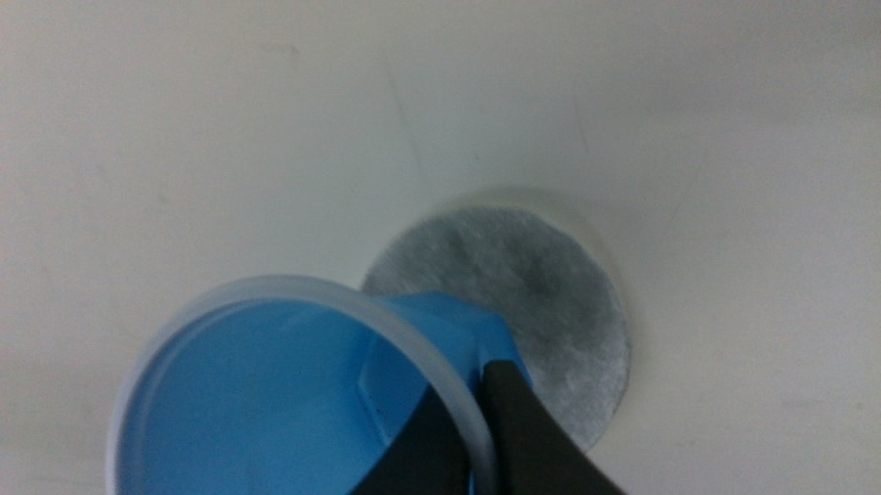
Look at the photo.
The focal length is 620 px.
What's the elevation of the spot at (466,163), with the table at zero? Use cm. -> 0.0 cm.
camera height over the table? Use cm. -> 19.2 cm.
